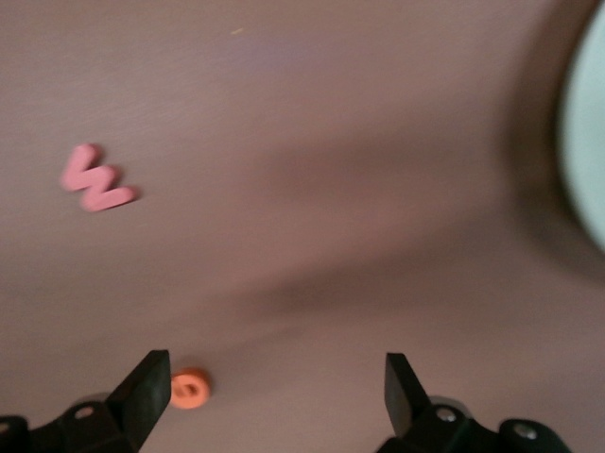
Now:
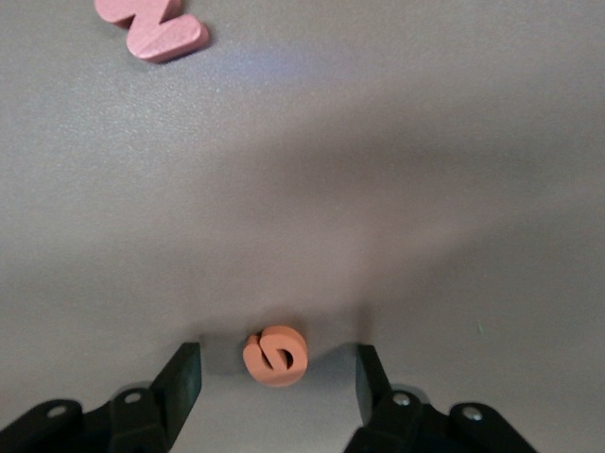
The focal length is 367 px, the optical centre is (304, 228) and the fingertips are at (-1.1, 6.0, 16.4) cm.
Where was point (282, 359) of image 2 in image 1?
[188, 391]
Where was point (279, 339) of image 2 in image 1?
[187, 377]
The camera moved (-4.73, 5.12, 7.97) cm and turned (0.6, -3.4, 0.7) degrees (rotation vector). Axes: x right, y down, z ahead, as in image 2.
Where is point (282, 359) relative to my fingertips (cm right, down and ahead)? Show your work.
Same point in image 1: (188, 391)
Lens distortion: small
Corrected for the turn = (188, 391) rotated by (-0.6, 3.4, -0.7) degrees = (213, 394)
Parallax in x = 213 − 282 = -69 px
Pixels from centre = 213 − 304 = -91 px
Depth = (focal length × move right − pixels from centre × move ahead) / parallax = (367 × (-4.73) − (-91) × 7.97) / (-69) = (-1735.91 − (-725.27)) / (-69) = -1010.64 / (-69) = 14.6 cm
Right of the camera = (x − centre x) × depth / focal length = (282 − 304) × 14.6 / 367 = -0.9 cm
Down from the camera = (y − centre y) × depth / focal length = (359 − 228) × 14.6 / 367 = 5.2 cm
From the fingertips = (right, down, depth) − fingertips = (-0.9, 5.2, 14.6) − (-1.1, 6.0, 16.4) = (0.2, -0.8, -1.8) cm
Would closing now pinch that exact spot? yes
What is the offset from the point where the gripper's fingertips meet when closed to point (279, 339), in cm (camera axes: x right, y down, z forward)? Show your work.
Same point in image 1: (187, 377)
Lens distortion: small
Corrected for the turn = (187, 377) rotated by (-0.6, 3.4, -0.7) degrees = (212, 380)
Parallax in x = 212 − 279 = -67 px
Pixels from centre = 212 − 304 = -92 px
Depth = (focal length × move right − pixels from centre × move ahead) / parallax = (367 × (-4.73) − (-92) × 7.97) / (-67) = (-1735.91 − (-733.24)) / (-67) = -1002.67 / (-67) = 15.0 cm
Right of the camera = (x − centre x) × depth / focal length = (279 − 304) × 15.0 / 367 = -1.0 cm
Down from the camera = (y − centre y) × depth / focal length = (339 − 228) × 15.0 / 367 = 4.5 cm
From the fingertips = (right, down, depth) − fingertips = (-1.0, 4.5, 15.0) − (-1.1, 6.0, 16.4) = (0.1, -1.5, -1.4) cm
Would closing now pinch that exact spot? maybe
